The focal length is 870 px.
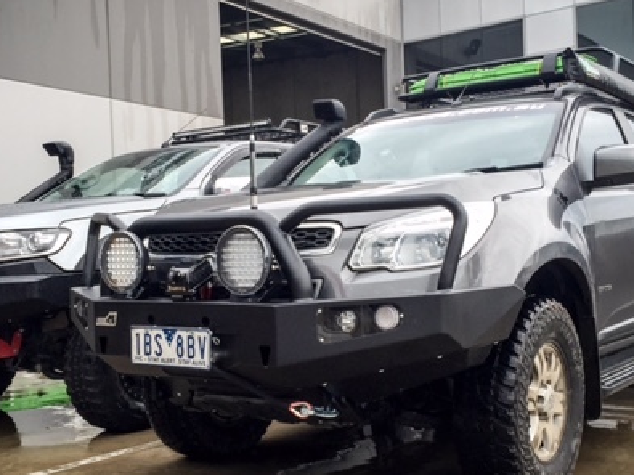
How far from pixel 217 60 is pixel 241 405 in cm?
1215

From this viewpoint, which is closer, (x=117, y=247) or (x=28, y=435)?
(x=117, y=247)

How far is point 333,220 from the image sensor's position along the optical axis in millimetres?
3052

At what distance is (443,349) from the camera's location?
9.19 feet

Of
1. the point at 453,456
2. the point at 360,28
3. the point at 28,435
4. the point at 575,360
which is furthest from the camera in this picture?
the point at 360,28

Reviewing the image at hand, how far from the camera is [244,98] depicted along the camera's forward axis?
89.3ft

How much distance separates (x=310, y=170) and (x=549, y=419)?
5.63 feet

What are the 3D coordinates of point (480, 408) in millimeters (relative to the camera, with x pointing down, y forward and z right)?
(601, 3021, 575)

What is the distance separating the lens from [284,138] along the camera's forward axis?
6683mm

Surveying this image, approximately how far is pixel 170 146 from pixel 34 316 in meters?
1.90

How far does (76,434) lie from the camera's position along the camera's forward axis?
16.3ft

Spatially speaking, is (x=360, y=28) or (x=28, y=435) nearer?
(x=28, y=435)

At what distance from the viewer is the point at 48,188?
620cm

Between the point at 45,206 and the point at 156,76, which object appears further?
the point at 156,76

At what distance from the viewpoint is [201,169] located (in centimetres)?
557

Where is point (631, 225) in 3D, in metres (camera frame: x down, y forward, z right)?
(-0.06, 4.23, 1.54)

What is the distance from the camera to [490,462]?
9.97 feet

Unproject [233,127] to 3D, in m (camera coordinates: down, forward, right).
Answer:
(-0.82, 6.49, -0.62)

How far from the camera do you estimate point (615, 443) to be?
13.9 ft

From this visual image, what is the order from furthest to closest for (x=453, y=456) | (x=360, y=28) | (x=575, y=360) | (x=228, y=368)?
(x=360, y=28) > (x=453, y=456) > (x=575, y=360) > (x=228, y=368)

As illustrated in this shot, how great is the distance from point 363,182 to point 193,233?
3.00 ft

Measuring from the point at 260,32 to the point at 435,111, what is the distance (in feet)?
55.6

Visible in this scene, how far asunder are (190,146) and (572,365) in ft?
11.0
